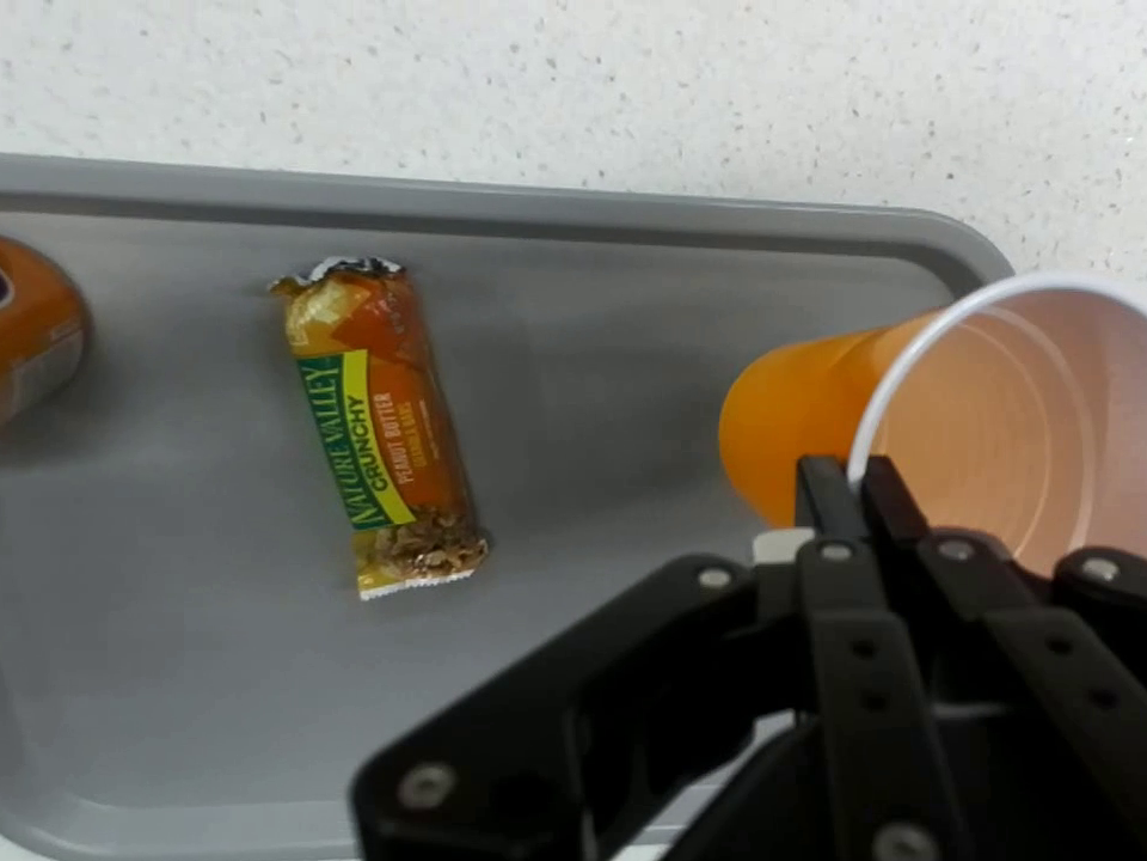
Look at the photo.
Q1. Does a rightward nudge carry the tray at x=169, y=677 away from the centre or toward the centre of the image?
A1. toward the centre

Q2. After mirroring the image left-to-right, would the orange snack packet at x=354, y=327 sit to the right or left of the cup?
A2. right

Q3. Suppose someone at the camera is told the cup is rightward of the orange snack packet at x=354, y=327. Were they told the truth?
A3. yes

